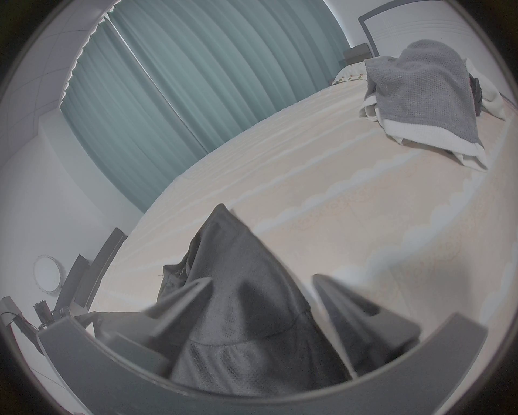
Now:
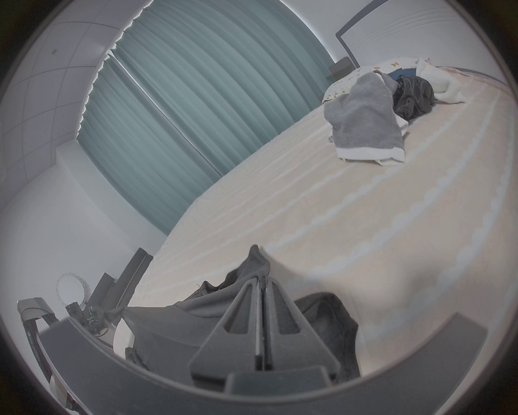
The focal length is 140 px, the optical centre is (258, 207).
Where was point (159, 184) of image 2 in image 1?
[139, 160]
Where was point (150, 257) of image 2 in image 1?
[125, 237]
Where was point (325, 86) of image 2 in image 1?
[337, 69]
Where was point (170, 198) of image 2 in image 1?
[150, 175]
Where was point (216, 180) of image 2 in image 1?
[201, 157]
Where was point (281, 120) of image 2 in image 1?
[283, 99]
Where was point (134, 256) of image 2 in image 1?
[110, 236]
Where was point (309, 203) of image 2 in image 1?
[353, 208]
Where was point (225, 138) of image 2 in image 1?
[217, 111]
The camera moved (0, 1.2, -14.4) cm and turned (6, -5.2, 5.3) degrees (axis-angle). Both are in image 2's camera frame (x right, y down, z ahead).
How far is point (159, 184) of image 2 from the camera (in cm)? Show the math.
In image 1: (139, 160)
Lens distortion: too large to triangulate
Depth by eye ≈ 163.7 cm
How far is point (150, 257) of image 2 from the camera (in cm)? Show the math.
In image 1: (125, 237)
Lens distortion: too large to triangulate
Depth by eye ≈ 178.9 cm
